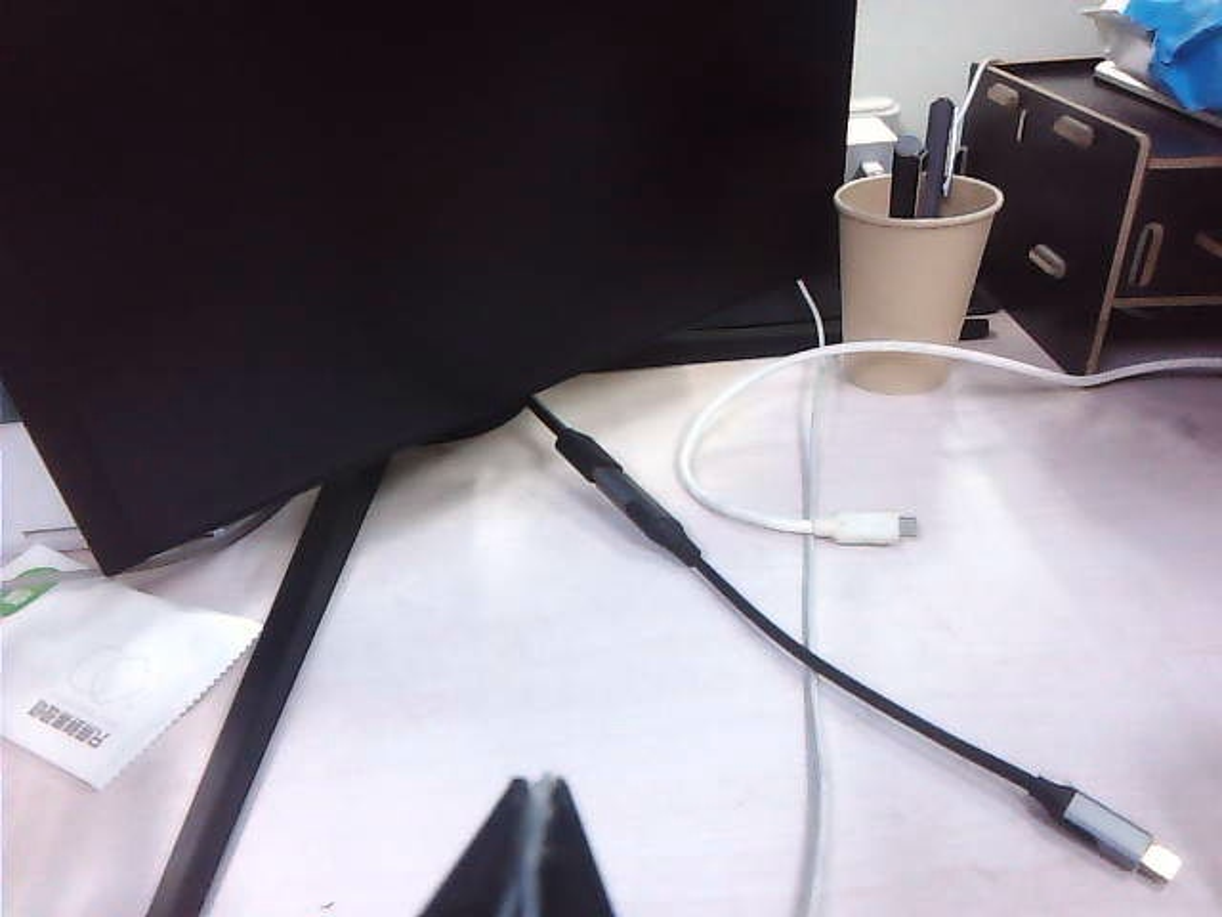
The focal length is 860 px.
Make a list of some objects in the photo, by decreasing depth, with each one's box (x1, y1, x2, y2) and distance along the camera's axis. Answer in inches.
1. white plastic packet: [1083, 0, 1153, 80]; 17.6 in
2. black pen: [916, 97, 955, 218]; 16.6 in
3. brown paper cup: [834, 176, 1002, 394]; 16.0 in
4. black pen: [890, 136, 924, 218]; 14.7 in
5. white charging cable: [676, 340, 1222, 544]; 13.4 in
6. white plastic packet: [0, 546, 260, 789]; 12.1 in
7. black monitor: [0, 0, 853, 571]; 10.8 in
8. black USB-C cable: [529, 399, 1180, 883]; 8.9 in

